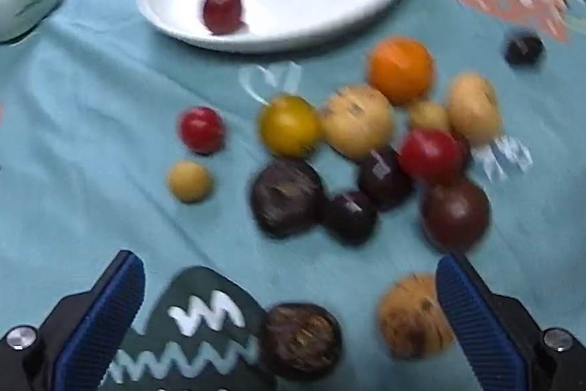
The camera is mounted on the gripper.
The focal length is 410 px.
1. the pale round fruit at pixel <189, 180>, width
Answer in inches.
1.1 in
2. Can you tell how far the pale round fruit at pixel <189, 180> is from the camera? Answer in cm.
23.9 cm
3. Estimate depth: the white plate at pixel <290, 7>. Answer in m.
0.341 m
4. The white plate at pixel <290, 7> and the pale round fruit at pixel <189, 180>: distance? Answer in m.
0.181 m
